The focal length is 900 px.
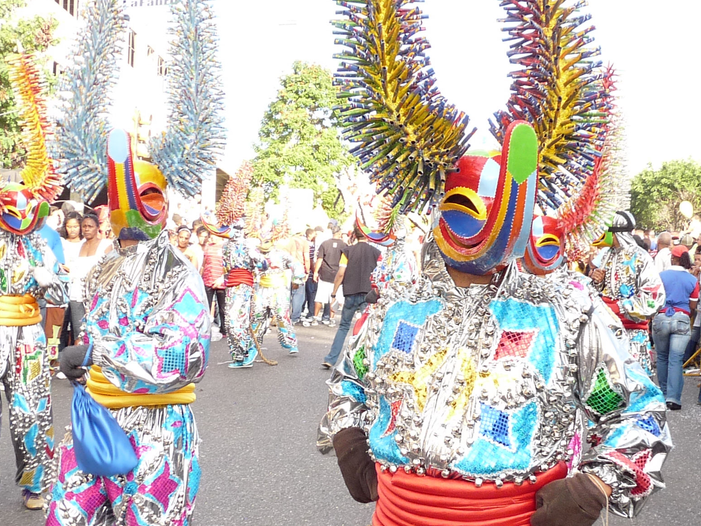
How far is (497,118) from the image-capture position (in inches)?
93.4

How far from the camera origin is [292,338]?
549 inches

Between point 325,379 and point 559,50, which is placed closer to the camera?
point 559,50

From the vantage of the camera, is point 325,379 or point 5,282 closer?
point 5,282

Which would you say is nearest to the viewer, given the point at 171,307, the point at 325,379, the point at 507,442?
the point at 507,442

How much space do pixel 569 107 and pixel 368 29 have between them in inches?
20.7

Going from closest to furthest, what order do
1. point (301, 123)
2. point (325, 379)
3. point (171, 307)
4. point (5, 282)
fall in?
point (171, 307) < point (5, 282) < point (325, 379) < point (301, 123)

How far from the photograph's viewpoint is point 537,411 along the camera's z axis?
2085mm

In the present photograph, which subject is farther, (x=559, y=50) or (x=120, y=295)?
(x=120, y=295)

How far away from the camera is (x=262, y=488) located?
6.27 metres

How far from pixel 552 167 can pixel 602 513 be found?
0.88m

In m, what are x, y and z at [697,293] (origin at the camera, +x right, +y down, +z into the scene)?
(3.88, 0.34, 9.82)

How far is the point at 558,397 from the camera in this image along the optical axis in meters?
2.09

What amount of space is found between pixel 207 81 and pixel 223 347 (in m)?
11.2

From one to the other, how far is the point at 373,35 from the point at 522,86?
41 cm

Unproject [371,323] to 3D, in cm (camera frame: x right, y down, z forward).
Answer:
(6, 16, 240)

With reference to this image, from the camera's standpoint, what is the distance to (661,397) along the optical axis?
219 centimetres

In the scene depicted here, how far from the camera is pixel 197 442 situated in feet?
11.8

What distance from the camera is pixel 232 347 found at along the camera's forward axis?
12428 mm

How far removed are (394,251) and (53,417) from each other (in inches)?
126

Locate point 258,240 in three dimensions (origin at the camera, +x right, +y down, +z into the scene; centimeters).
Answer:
(-135, -32, 1361)

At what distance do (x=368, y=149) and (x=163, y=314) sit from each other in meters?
1.33

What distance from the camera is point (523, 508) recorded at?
2076 millimetres
